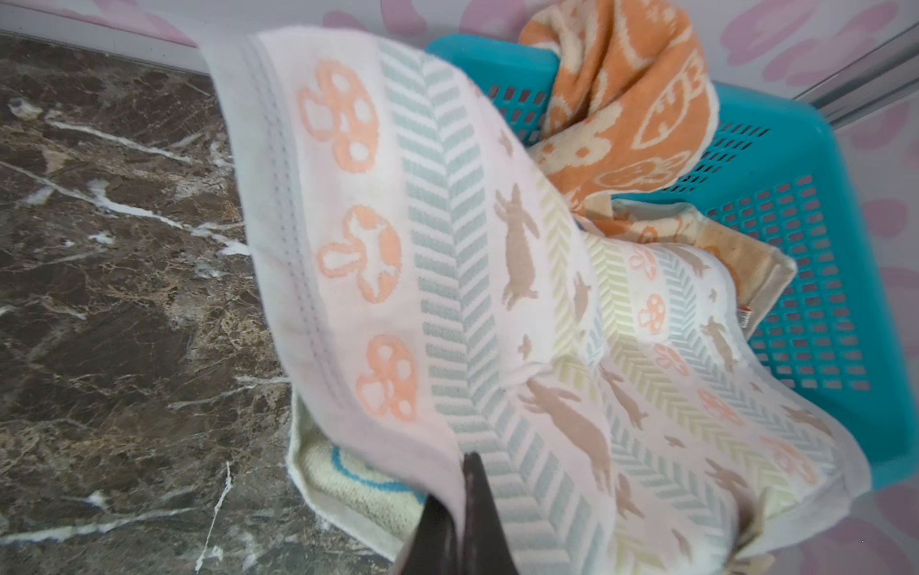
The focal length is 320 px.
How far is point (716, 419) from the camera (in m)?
0.211
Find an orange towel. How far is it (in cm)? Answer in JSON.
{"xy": [630, 122], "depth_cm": 19.4}
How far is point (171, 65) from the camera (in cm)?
23.7
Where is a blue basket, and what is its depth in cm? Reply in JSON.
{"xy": [767, 182], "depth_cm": 29.6}
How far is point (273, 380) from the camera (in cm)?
21.7
